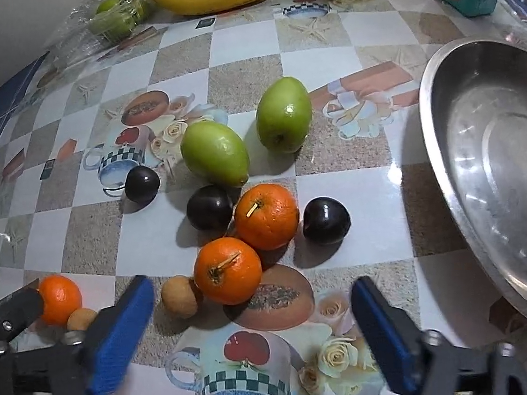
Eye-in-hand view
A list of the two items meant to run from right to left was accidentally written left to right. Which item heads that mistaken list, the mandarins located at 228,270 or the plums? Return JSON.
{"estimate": "the mandarins"}
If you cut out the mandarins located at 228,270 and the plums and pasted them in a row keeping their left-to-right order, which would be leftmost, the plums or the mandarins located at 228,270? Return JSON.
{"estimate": "the mandarins"}
